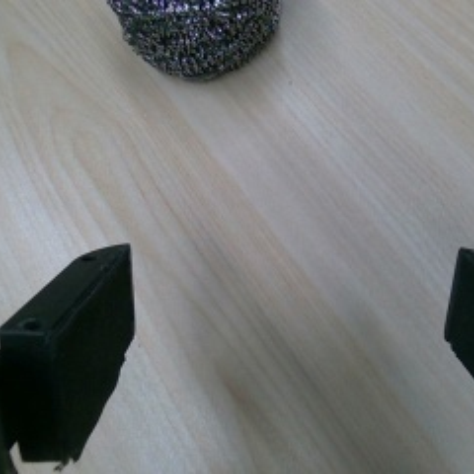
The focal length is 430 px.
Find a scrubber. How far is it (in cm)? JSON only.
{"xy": [196, 30], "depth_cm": 13.0}
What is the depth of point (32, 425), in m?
0.065
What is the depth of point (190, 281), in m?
0.141
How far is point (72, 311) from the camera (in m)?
0.069
